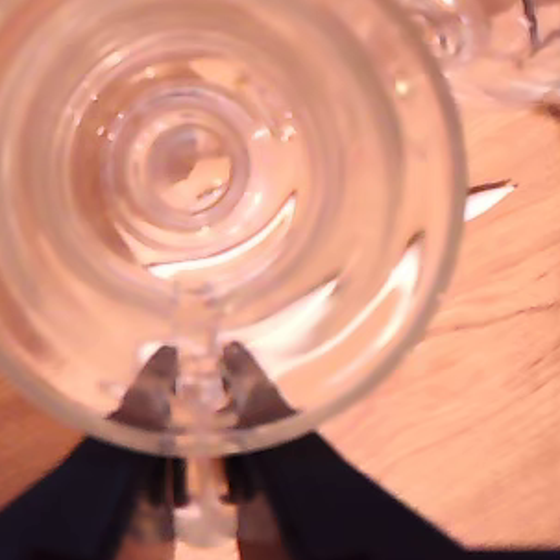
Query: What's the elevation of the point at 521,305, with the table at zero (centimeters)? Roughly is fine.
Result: 0 cm
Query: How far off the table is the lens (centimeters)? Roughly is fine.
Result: 24 cm
